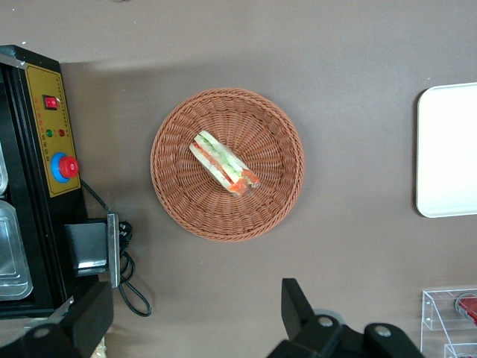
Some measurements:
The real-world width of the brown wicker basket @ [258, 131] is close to 29.3 cm.
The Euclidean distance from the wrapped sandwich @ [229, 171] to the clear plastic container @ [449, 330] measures 62.4 cm.
